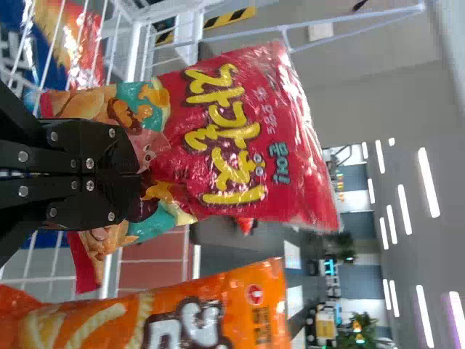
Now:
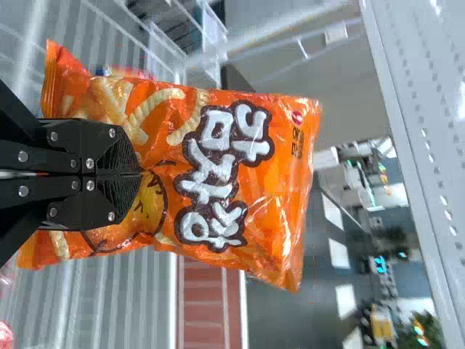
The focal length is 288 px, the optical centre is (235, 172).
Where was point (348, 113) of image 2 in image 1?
[323, 117]
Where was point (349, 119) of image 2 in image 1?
[324, 123]
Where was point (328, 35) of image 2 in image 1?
[313, 32]
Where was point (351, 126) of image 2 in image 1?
[324, 131]
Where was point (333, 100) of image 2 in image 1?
[310, 101]
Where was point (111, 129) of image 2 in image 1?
on the gripper
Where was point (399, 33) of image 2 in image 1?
out of view
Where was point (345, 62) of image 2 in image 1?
[328, 61]
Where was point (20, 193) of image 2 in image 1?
on the gripper
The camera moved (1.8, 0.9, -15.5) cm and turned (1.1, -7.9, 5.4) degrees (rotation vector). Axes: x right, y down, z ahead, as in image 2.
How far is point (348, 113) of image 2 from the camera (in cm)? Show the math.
In image 1: (323, 117)
Lens distortion: small
Without the rotation = (323, 117) rotated by (-1.1, 7.9, -5.4) degrees = (362, 110)
Shift in x = 362 - 348 = 14 px
Pixels from centre = 362 - 235 = 127 px
Depth = (focal length · move right - pixels from centre · move ahead) / shift = (288 · 1.8 - 127 · (-15.5)) / 14 = (518.4 - (-1968.5)) / 14 = 2486.9 / 14 = 177.6 cm
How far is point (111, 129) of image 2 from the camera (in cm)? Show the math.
In image 1: it moves with the camera, so can't triangulate
Estimated depth ≈ 14.7 cm
